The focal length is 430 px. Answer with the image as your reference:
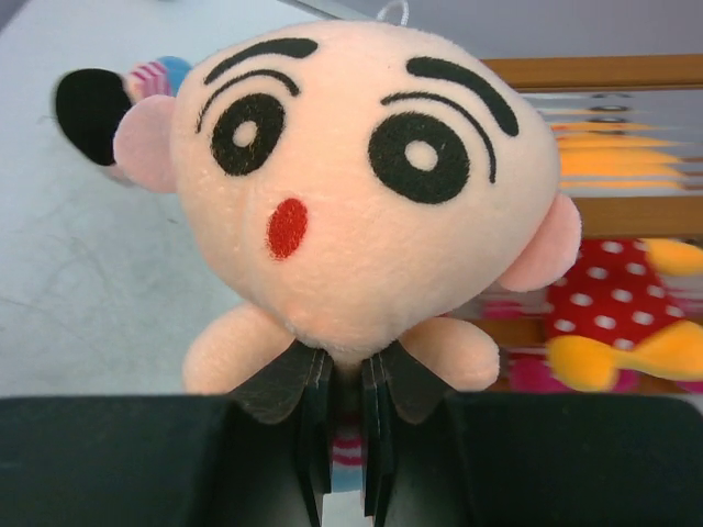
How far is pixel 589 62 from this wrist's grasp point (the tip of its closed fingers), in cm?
20.4

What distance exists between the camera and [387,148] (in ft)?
0.310

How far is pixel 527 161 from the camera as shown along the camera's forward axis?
0.337 feet

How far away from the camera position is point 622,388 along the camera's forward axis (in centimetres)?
38.1

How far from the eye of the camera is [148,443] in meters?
0.031

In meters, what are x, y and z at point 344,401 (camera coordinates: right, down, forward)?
(-0.001, 0.035, 0.109)

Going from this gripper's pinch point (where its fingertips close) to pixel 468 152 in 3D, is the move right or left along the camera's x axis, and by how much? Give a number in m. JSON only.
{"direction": "right", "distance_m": 0.029}

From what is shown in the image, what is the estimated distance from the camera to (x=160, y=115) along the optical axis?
0.389 feet

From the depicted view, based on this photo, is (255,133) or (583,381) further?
(583,381)

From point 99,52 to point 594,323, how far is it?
691mm

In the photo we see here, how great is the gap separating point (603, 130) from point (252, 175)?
219 mm

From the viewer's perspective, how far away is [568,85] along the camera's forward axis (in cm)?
23.2

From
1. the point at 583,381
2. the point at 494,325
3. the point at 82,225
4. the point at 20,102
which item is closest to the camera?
the point at 583,381

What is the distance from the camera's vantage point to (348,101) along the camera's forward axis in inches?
3.84

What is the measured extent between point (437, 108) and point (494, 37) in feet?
1.756

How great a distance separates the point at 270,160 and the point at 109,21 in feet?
2.271

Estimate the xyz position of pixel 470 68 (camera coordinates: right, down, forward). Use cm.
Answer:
(3.0, -4.8, 10.6)

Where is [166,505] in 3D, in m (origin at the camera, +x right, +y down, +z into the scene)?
(-0.012, 0.016, 0.029)

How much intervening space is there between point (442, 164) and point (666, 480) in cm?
7.5

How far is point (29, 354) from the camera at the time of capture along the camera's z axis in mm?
491

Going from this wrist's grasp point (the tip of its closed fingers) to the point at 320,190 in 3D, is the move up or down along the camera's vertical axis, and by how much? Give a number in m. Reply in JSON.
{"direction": "up", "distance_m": 0.034}

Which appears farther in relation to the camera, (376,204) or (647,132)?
(647,132)

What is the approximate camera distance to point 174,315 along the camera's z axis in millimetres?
499

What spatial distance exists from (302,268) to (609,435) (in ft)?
0.232

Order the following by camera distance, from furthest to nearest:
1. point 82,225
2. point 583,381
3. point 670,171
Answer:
point 82,225, point 583,381, point 670,171

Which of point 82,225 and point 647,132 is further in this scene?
point 82,225

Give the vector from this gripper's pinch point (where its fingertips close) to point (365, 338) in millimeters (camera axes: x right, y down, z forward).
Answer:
(6, -1, -52)
